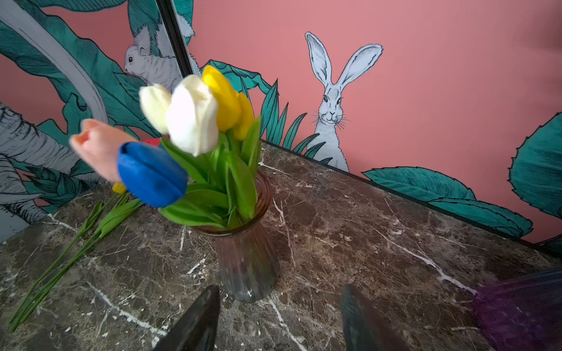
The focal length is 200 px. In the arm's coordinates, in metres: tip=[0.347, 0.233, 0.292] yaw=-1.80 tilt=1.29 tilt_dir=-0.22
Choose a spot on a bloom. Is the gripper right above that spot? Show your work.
Bloom: at (96, 144)
Spot straight below the gripper: below the picture
Offset right in the picture ≈ -0.115 m
Offset up in the picture ≈ 0.069 m
Picture right, in the arm's axes = (cos(yaw), sin(yaw)) = (cos(-1.80), sin(-1.80)) = (-0.227, -0.974)
Picture up, in the arm's axes = (-sin(yaw), cos(yaw)) = (0.974, -0.227)
Move = offset right × picture right + offset up × picture up = -0.115 × (-0.227, -0.974) + 0.069 × (0.974, -0.227) = (0.093, 0.096) m
Goal = tip + move = (0.347, 0.233) + (0.093, 0.096) = (0.440, 0.329) m
Length of the move = √(0.093² + 0.096²) = 0.134 m
Lined up (within 0.02 m)? 0.134 ≥ 0.02, so no
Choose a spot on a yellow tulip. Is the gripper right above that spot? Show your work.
Yellow tulip: at (229, 112)
Spot straight below the gripper: below the picture
Offset right in the picture ≈ -0.040 m
Offset up in the picture ≈ 0.115 m
Picture right, in the arm's axes = (cos(yaw), sin(yaw)) = (cos(-1.80), sin(-1.80)) = (-0.227, -0.974)
Picture up, in the arm's axes = (-sin(yaw), cos(yaw)) = (0.974, -0.227)
Move = offset right × picture right + offset up × picture up = -0.040 × (-0.227, -0.974) + 0.115 × (0.974, -0.227) = (0.121, 0.013) m
Goal = tip + move = (0.347, 0.233) + (0.121, 0.013) = (0.468, 0.246) m
Length of the move = √(0.121² + 0.013²) = 0.122 m
Lined up (within 0.02 m)? 0.122 ≥ 0.02, so no
